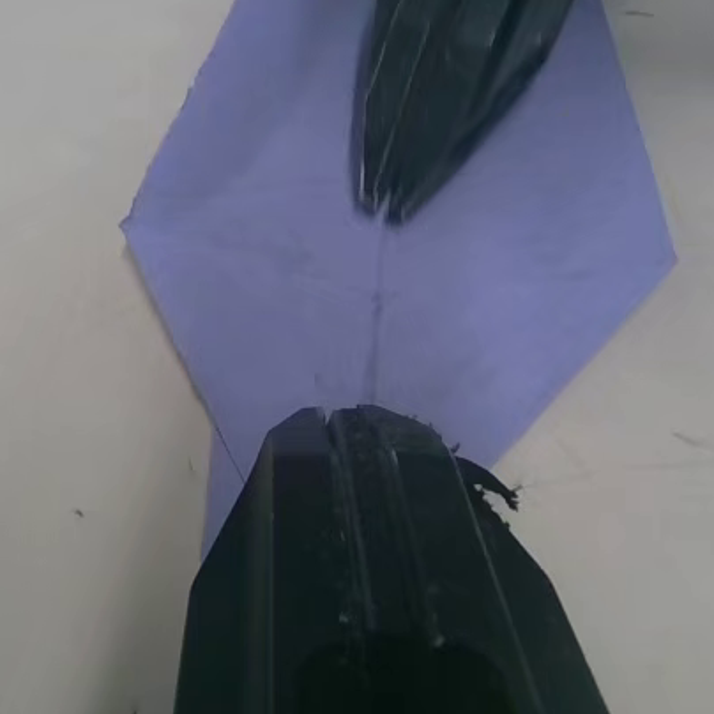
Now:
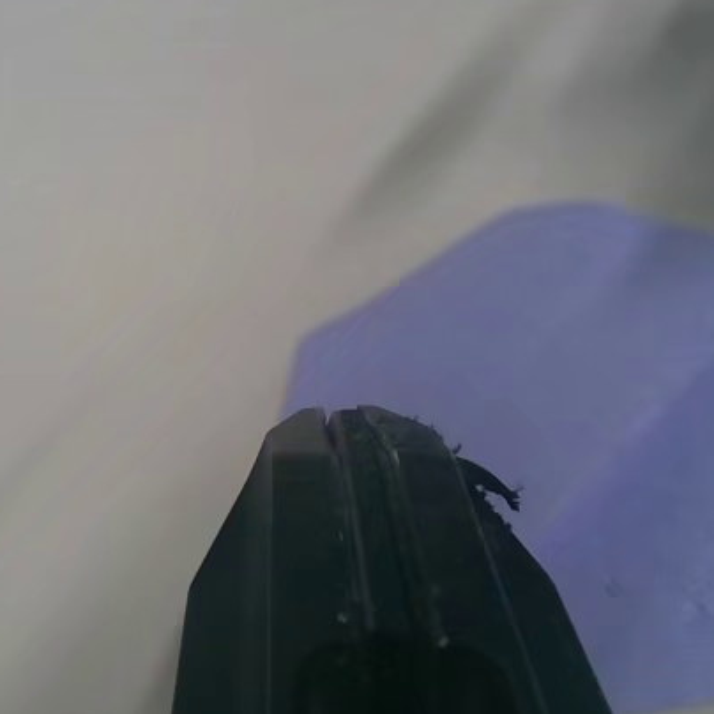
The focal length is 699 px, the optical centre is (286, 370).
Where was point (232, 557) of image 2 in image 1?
on the gripper
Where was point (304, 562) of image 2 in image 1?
on the gripper
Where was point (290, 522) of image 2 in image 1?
on the gripper
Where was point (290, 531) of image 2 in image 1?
on the gripper
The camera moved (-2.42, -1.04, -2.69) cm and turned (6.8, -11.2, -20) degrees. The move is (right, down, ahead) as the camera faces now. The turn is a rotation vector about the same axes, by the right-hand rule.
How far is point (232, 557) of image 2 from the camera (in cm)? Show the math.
Match in image 1: it moves with the camera, so can't triangulate
Estimated depth: about 6.6 cm
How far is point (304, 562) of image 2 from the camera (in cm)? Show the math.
Match in image 1: it moves with the camera, so can't triangulate
Estimated depth: about 6.1 cm
